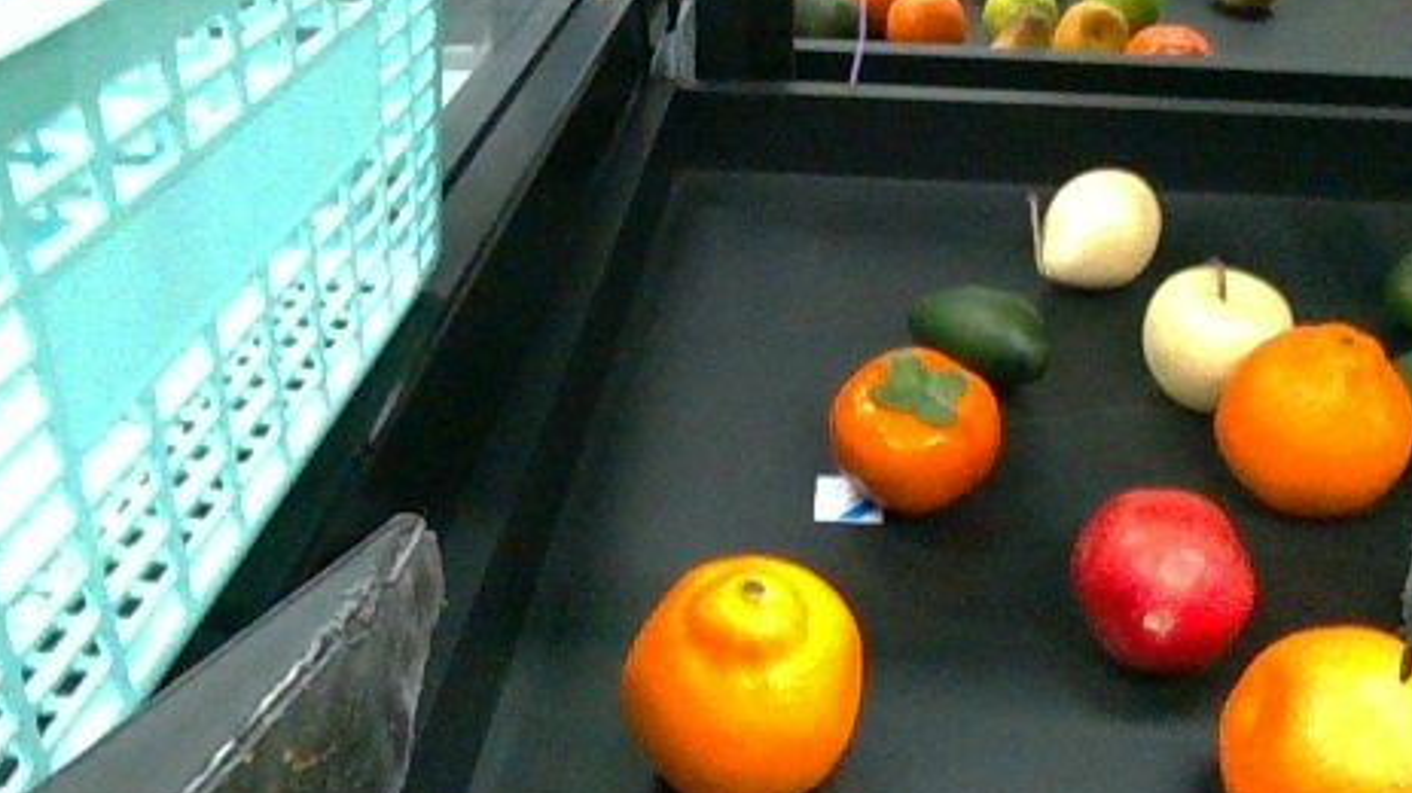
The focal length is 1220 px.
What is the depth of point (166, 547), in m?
0.31
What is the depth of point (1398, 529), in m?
0.62
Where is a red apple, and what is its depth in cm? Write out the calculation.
Pixel: (1163, 574)
Endpoints: (1126, 493), (1201, 667)
Size in pixels = sqrt((1201 - 1126)^2 + (667 - 493)^2) = 189 px
Real size ≈ 8.0 cm
Distance = focal length * real size / size in pixels = 1220 * 8.0 / 189 = 51.6 cm
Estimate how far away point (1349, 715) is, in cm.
43.4
